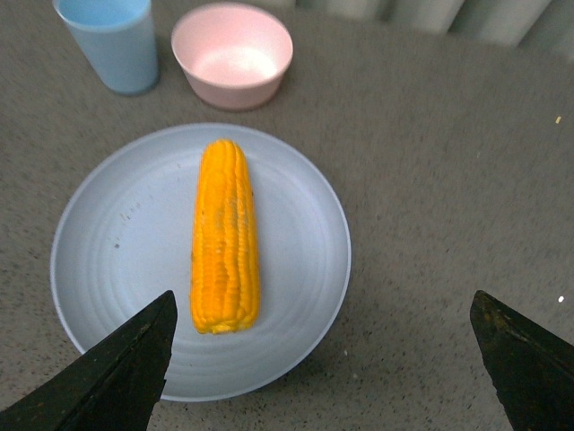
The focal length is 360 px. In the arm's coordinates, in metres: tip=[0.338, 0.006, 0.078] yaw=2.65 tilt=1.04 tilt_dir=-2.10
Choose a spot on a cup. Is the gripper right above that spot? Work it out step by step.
Cup: pixel (112, 30)
Spot straight below the gripper: (278, 370)
Error right in the image ~ -0.152 m
Error up in the image ~ 0.253 m
Image right, in the arm's axes = (cos(yaw), sin(yaw)) = (cos(2.65), sin(2.65)) = (-0.882, 0.472)
Image up, in the arm's axes = (-sin(yaw), cos(yaw)) = (-0.472, -0.882)
Move = error right * image right + error up * image up = -0.152 * (-0.882, 0.472) + 0.253 * (-0.472, -0.882) = (0.015, -0.295) m
Target = tip + move = (0.338, 0.006) + (0.015, -0.295) = (0.353, -0.289) m
Distance to move = sqrt(0.015**2 + (-0.295)**2) = 0.295 m
Lined up (within 0.02 m)? 0.295 >= 0.02, so no
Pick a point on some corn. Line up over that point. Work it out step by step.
Corn: pixel (224, 295)
Spot straight below the gripper: (278, 370)
Error right in the image ~ -0.038 m
Error up in the image ~ 0.042 m
Image right, in the arm's axes = (cos(yaw), sin(yaw)) = (cos(2.65), sin(2.65)) = (-0.882, 0.472)
Image up, in the arm's axes = (-sin(yaw), cos(yaw)) = (-0.472, -0.882)
Move = error right * image right + error up * image up = -0.038 * (-0.882, 0.472) + 0.042 * (-0.472, -0.882) = (0.014, -0.055) m
Target = tip + move = (0.338, 0.006) + (0.014, -0.055) = (0.352, -0.049) m
Distance to move = sqrt(0.014**2 + (-0.055)**2) = 0.057 m
Lined up before moving (within 0.02 m)? 0.057 >= 0.02, so no
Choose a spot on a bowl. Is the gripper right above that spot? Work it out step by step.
Bowl: pixel (231, 48)
Spot straight below the gripper: (278, 370)
Error right in the image ~ -0.063 m
Error up in the image ~ 0.343 m
Image right, in the arm's axes = (cos(yaw), sin(yaw)) = (cos(2.65), sin(2.65)) = (-0.882, 0.472)
Image up, in the arm's axes = (-sin(yaw), cos(yaw)) = (-0.472, -0.882)
Move = error right * image right + error up * image up = -0.063 * (-0.882, 0.472) + 0.343 * (-0.472, -0.882) = (-0.106, -0.332) m
Target = tip + move = (0.338, 0.006) + (-0.106, -0.332) = (0.232, -0.326) m
Distance to move = sqrt((-0.106)**2 + (-0.332)**2) = 0.349 m
Lined up (within 0.02 m)? 0.349 >= 0.02, so no
